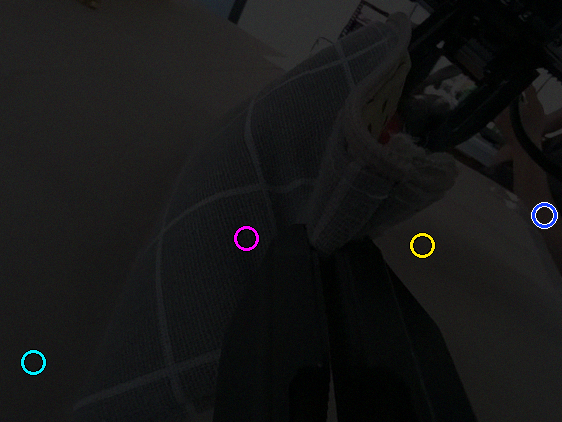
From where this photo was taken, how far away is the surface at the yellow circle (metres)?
0.294 metres

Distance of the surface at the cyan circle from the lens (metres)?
0.101 metres

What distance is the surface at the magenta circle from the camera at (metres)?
0.108 metres

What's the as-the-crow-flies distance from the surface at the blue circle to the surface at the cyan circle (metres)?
0.943 metres

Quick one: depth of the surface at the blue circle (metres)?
0.840 metres

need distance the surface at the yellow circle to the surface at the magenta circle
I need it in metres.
0.215 metres

